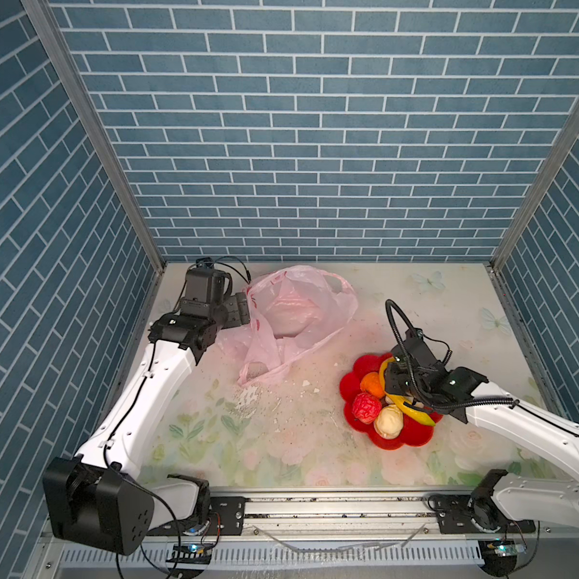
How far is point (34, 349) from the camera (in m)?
0.711
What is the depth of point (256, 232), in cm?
117.1
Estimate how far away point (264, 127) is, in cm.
90.5
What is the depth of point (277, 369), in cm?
85.8
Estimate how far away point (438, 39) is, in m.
0.764
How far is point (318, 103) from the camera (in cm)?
86.0
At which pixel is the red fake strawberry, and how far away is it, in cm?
(365, 406), 83.3 cm
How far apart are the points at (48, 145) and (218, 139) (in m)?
0.369
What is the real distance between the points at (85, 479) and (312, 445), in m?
0.517
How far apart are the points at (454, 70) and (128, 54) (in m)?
0.731
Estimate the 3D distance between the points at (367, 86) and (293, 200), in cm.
36.7
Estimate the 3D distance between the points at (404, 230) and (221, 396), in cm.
75.8
